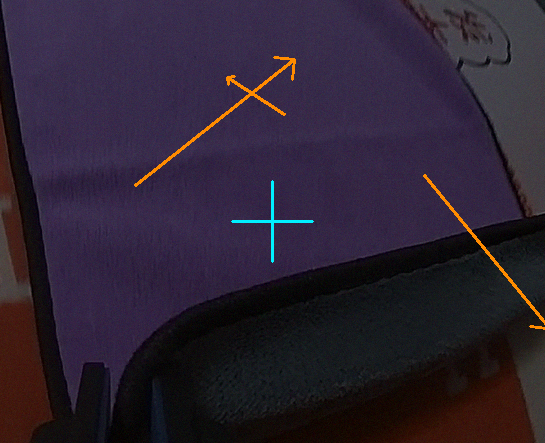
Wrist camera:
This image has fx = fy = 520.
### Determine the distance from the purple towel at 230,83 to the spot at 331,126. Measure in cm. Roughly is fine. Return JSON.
{"answer_cm": 6}

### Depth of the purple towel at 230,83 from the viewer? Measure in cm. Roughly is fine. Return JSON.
{"answer_cm": 26}

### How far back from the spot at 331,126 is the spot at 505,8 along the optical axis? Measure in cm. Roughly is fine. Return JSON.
{"answer_cm": 19}

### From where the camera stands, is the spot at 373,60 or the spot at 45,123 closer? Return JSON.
{"answer": "spot at 45,123"}

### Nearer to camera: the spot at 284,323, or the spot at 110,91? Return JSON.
{"answer": "spot at 284,323"}

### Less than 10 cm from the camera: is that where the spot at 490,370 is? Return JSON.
{"answer": false}

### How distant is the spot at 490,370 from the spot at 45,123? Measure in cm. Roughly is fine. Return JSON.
{"answer_cm": 26}

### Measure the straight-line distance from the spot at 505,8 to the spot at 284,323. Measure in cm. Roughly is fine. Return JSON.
{"answer_cm": 47}

